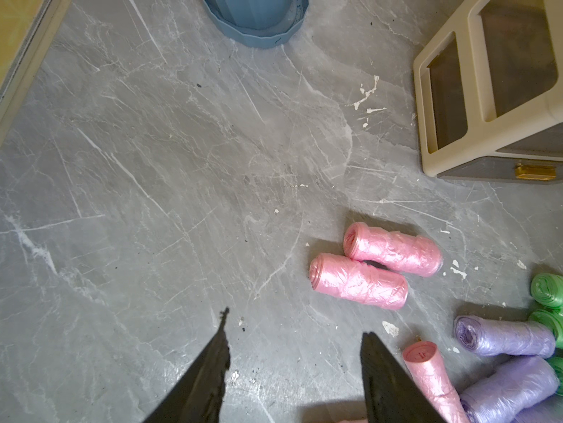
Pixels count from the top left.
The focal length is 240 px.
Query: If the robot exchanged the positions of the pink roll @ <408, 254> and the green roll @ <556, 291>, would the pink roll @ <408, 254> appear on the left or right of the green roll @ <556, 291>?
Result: Right
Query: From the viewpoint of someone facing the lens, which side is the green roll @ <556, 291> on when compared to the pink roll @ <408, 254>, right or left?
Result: Left
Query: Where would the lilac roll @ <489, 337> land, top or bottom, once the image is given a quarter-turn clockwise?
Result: Bottom
